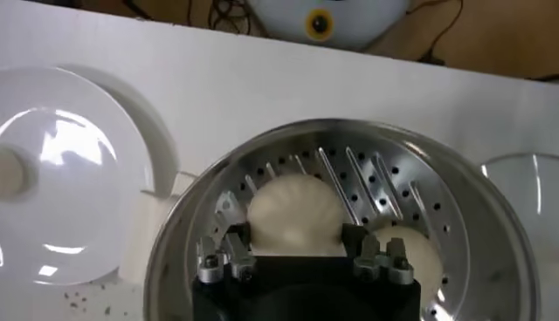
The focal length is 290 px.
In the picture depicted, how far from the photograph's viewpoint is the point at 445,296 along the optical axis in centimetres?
28.5

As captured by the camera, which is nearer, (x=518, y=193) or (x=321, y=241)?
(x=321, y=241)

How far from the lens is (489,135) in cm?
40.7

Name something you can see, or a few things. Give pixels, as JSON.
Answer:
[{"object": "baozi", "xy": [293, 214]}]

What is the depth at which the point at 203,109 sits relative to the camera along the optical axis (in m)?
0.412

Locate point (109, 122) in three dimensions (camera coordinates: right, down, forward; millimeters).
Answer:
(-245, -56, 402)

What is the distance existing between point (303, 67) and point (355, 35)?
607 mm

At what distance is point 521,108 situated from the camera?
1.313ft

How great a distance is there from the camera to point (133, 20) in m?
0.397

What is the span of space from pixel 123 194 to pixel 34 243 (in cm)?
17.3

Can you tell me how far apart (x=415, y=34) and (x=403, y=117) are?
88.1 centimetres

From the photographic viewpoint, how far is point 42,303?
1.525 feet

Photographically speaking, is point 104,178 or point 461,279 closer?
point 461,279

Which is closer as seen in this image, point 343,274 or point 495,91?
point 343,274

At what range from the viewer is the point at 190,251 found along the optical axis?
274 mm

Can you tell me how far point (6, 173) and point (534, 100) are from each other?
75.9 cm

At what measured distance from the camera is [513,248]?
8.50 inches

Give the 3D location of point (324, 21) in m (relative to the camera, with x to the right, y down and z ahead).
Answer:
(0.129, -0.434, 0.880)
